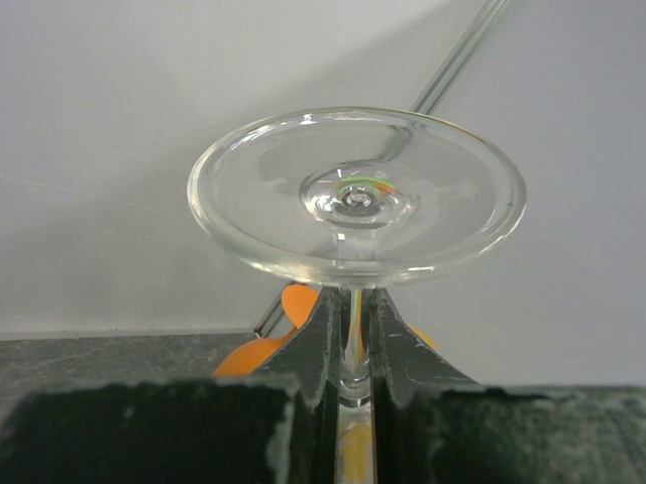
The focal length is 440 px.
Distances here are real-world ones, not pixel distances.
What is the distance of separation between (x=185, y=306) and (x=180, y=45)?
1.553 feet

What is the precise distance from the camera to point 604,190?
610 mm

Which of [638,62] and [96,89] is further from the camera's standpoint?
[638,62]

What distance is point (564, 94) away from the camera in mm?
667

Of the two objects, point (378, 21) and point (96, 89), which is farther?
point (378, 21)

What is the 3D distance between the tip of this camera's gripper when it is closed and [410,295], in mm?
678

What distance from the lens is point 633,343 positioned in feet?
1.839

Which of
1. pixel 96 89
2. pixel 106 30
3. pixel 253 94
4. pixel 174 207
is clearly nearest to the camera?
pixel 106 30

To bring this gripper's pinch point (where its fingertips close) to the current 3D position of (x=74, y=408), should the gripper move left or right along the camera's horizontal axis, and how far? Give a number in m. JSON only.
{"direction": "left", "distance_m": 0.033}

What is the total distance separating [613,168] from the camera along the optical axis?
60.5cm

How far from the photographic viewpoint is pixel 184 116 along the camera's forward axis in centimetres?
61.3

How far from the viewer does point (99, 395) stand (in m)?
0.036

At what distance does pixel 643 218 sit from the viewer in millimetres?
571

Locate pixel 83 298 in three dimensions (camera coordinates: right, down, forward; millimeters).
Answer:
(-368, 88, 712)

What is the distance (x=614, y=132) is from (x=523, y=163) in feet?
0.456

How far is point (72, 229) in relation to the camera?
0.633 meters

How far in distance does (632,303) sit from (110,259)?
0.768m

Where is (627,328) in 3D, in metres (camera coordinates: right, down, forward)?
(0.428, 0.122, 0.568)

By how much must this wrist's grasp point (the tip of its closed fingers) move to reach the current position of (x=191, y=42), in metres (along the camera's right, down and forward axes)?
(-0.175, -0.266, 0.408)

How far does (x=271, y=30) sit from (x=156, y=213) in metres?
0.315

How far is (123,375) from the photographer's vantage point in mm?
703

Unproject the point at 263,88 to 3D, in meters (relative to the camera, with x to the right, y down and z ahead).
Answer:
(-0.084, -0.224, 0.648)

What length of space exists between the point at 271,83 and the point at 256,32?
7.5cm

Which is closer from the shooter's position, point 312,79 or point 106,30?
point 106,30

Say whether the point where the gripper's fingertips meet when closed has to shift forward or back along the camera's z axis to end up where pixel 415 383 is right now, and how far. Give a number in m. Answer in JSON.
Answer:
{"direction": "back", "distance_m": 0.077}

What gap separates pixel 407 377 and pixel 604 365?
654mm

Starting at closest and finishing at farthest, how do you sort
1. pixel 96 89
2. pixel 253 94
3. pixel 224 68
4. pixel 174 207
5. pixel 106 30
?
pixel 106 30, pixel 96 89, pixel 224 68, pixel 253 94, pixel 174 207
